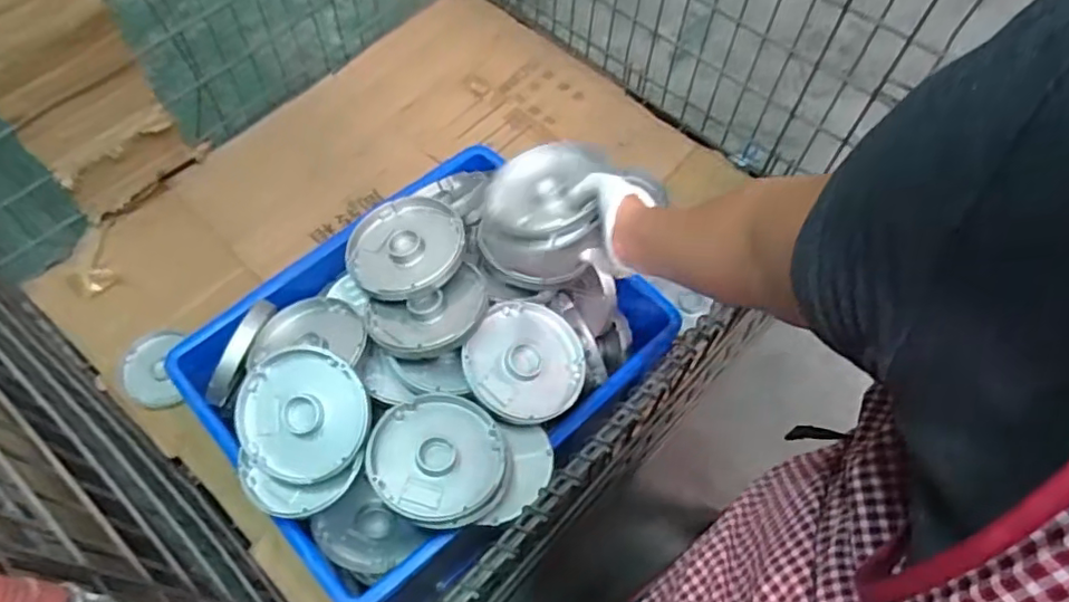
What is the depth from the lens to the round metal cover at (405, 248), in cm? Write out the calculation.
Edges: (346, 248), (465, 248)
Actual size parallel to the image plane ≈ 14.0 cm
Size in the image = 465 − 346 = 119 px
Focal length ≈ 650 px
Distance = focal length × actual size / size in the image = 650 × 14.0 / 119 = 76.5 cm
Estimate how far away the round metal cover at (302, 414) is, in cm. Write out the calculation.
Edges: (302, 344), (302, 485)
Actual size parallel to the image plane ≈ 14.8 cm
Size in the image = 485 − 344 = 141 px
Distance = focal length × actual size / size in the image = 650 × 14.8 / 141 = 68.2 cm
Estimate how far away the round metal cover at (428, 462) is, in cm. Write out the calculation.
Edges: (364, 460), (508, 460)
Actual size parallel to the image plane ≈ 15.2 cm
Size in the image = 508 − 364 = 144 px
Distance = focal length × actual size / size in the image = 650 × 15.2 / 144 = 68.6 cm
